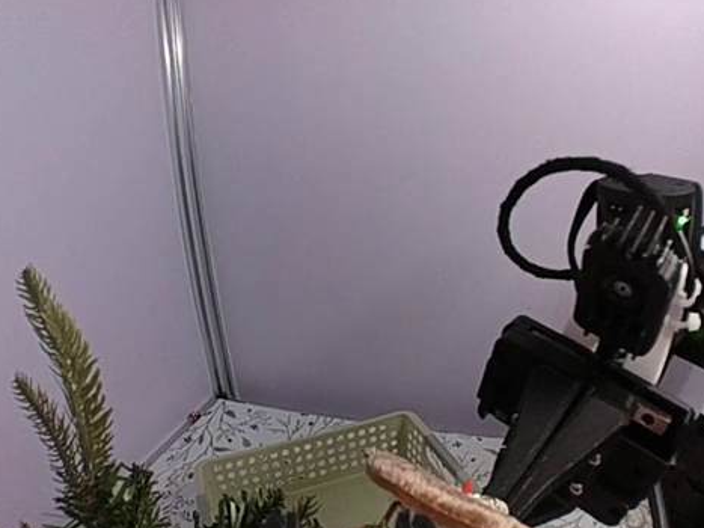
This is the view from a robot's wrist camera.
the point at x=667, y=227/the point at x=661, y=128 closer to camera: the point at x=667, y=227
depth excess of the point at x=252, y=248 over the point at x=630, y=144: 23.7 centimeters
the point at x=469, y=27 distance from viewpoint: 62.1 centimeters
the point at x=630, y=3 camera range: 54.0 centimeters
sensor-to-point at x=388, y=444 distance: 67.7 centimeters
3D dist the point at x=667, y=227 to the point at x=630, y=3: 55.9 centimeters
